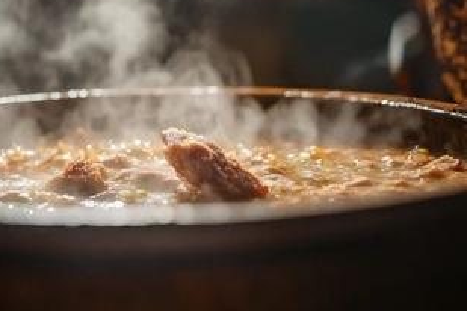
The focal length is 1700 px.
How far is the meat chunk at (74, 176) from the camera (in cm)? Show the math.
Edges: (50, 181), (106, 188)
Physical size ≈ 2.7 cm
Apparent size = √((106 - 50)² + (188 - 181)²) = 56 px
Distance from the camera = focal length × physical size / apparent size = 1700 × 2.7 / 56 = 82.0 cm
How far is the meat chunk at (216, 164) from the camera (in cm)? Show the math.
Edges: (165, 130), (260, 199)
Physical size ≈ 5.3 cm
Apparent size = √((260 - 165)² + (199 - 130)²) = 117 px
Distance from the camera = focal length × physical size / apparent size = 1700 × 5.3 / 117 = 77.0 cm
